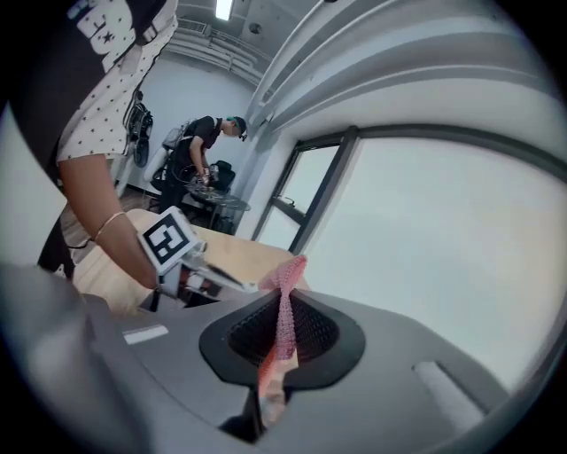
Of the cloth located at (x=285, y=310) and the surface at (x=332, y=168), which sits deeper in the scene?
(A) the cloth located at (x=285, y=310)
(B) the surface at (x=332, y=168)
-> B
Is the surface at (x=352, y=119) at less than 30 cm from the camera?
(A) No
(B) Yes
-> A
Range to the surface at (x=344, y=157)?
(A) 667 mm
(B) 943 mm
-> B
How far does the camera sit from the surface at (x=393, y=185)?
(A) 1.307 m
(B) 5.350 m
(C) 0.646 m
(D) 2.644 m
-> C
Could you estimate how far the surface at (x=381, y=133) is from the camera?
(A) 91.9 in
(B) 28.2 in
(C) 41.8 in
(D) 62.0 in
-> B
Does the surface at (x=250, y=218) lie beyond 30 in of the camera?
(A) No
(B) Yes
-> B
